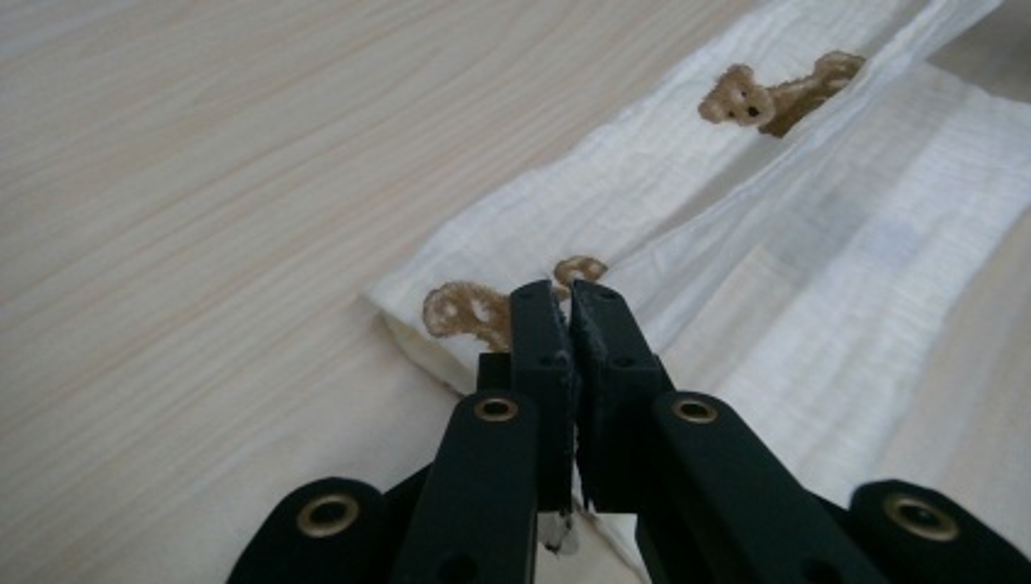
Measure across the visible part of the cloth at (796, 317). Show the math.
Real span ≈ 17.3 cm
Endpoints: (645, 97), (885, 445)
Apparent span = √((885 − 645)² + (445 − 97)²) = 423 px
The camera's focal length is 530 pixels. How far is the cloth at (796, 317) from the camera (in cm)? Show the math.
Distance = focal length × real span ÷ apparent span = 530 × 17.3 ÷ 423 = 21.7 cm
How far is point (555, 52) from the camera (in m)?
0.269
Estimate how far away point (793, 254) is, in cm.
20.6
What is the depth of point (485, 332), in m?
0.176
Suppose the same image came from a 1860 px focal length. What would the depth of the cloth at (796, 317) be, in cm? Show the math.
Distance = focal length × real span ÷ apparent span = 1860 × 17.3 ÷ 423 = 76.1 cm
